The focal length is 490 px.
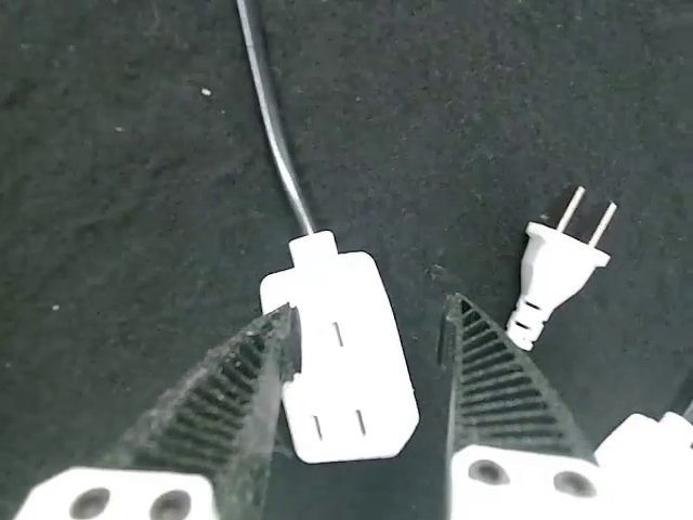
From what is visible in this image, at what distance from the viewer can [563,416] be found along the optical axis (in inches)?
3.46

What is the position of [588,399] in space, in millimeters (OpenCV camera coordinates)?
(87, 51, 173)

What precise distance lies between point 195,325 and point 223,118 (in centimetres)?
5.5

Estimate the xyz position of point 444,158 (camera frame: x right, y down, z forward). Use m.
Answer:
(0.031, -0.028, 0.146)

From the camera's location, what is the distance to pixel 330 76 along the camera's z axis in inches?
5.28

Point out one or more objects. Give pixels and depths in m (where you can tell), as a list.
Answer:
- outlet socket [347,359]
- loose plug [558,265]: 0.151 m

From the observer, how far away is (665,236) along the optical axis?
17.3 centimetres

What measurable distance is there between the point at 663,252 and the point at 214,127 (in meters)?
0.156

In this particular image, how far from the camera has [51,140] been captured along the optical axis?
0.118 metres

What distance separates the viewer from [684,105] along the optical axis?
168mm

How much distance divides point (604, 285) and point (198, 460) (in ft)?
0.474

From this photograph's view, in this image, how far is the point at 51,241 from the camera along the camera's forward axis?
0.395ft

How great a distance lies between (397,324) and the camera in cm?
14.9

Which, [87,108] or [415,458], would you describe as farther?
[415,458]

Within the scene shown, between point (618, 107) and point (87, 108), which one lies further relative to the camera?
point (618, 107)

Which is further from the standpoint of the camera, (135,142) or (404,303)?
(404,303)

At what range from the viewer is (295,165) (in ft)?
0.441

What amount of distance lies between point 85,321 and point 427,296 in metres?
0.095
